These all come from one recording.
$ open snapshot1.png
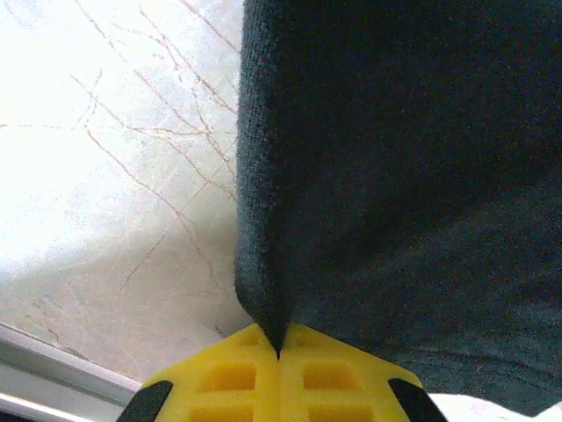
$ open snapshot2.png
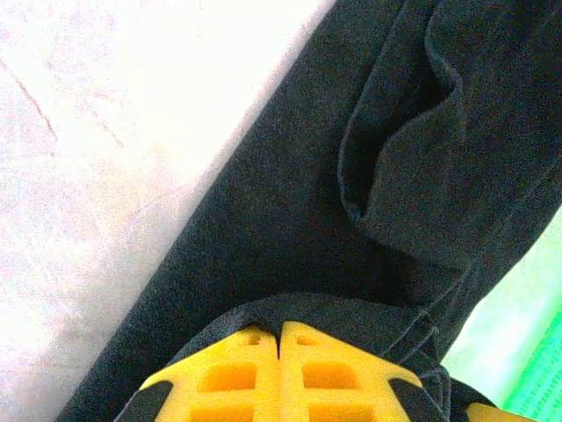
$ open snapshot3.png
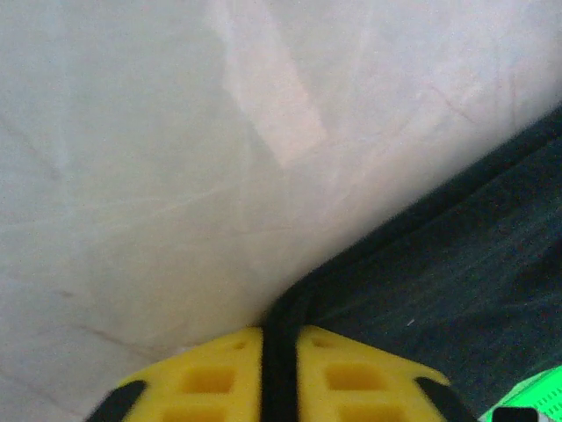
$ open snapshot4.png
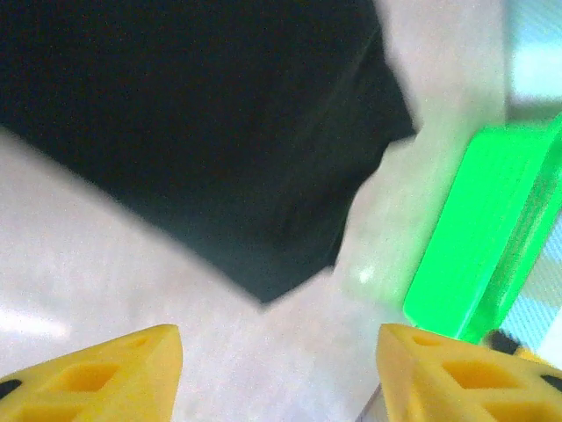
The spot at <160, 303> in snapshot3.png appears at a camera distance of 7.4 cm.
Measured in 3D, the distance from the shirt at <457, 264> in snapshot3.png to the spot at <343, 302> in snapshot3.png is 4.0 cm.
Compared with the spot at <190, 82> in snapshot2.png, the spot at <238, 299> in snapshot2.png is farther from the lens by 3.6 cm.
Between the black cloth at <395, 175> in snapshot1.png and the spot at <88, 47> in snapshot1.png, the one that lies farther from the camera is the black cloth at <395, 175> in snapshot1.png.
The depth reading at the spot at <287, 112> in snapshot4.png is 24.6 cm.
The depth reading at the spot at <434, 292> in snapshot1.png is 11.6 cm.
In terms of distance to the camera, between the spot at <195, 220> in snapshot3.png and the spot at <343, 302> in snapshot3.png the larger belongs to the spot at <343, 302> in snapshot3.png.
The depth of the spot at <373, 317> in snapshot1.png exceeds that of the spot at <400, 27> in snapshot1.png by 4.8 cm.
